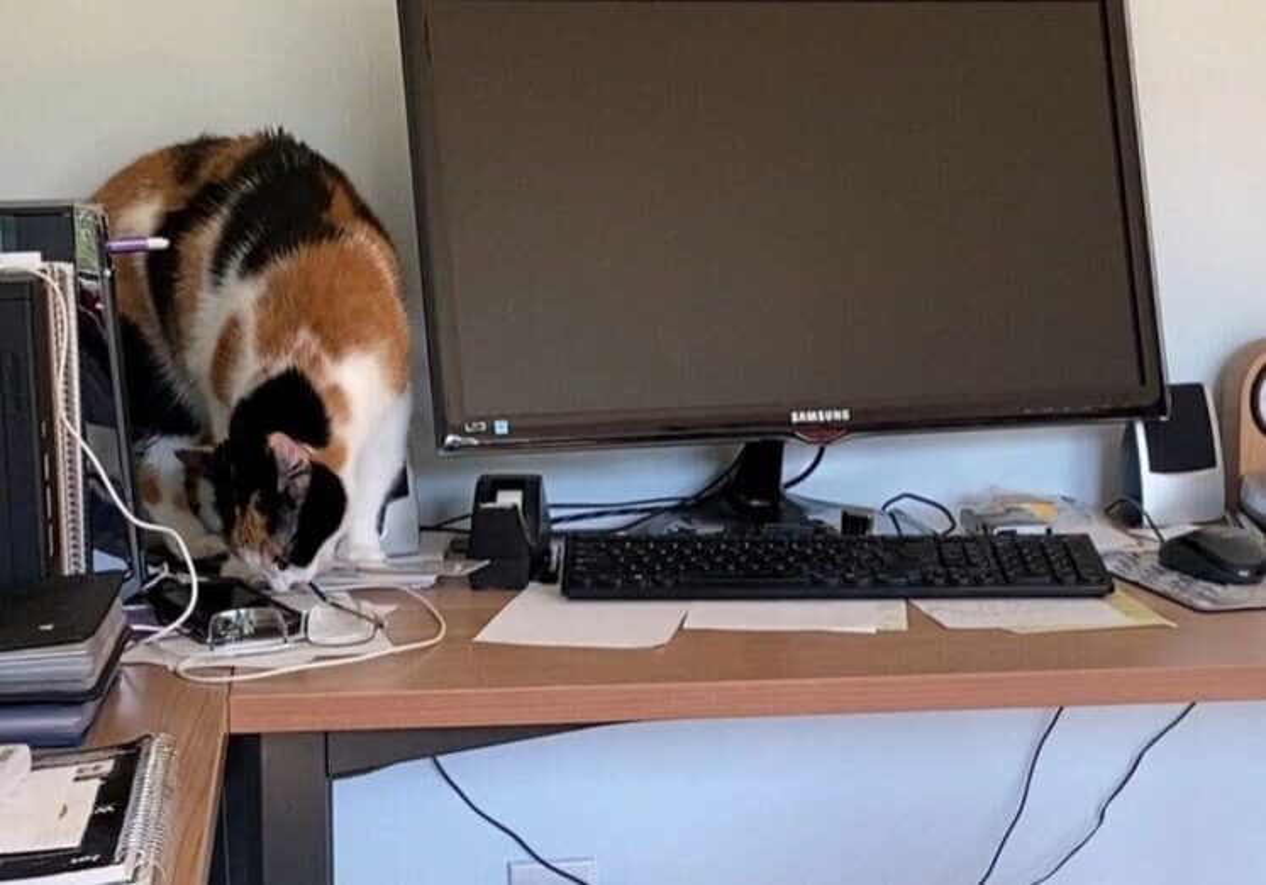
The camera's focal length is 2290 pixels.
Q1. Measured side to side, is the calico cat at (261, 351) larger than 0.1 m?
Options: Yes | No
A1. Yes

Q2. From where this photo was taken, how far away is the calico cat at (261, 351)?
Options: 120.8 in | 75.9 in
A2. 75.9 in

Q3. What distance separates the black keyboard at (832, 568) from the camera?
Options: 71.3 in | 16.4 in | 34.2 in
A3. 71.3 in

